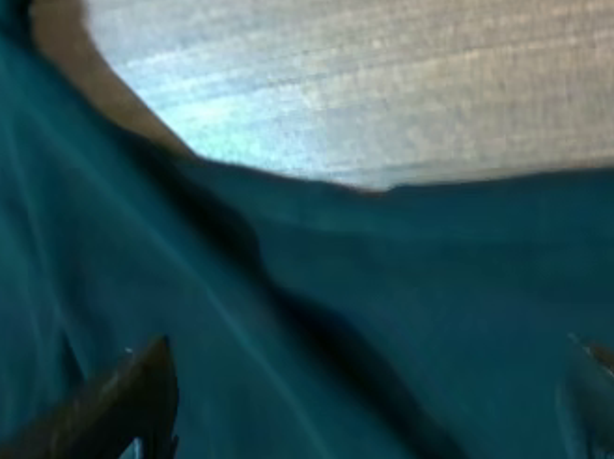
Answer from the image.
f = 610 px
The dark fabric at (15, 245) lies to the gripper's left.
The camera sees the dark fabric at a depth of 0.308 metres.
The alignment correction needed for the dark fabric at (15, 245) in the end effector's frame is 0.188 metres left and 0.104 metres down.
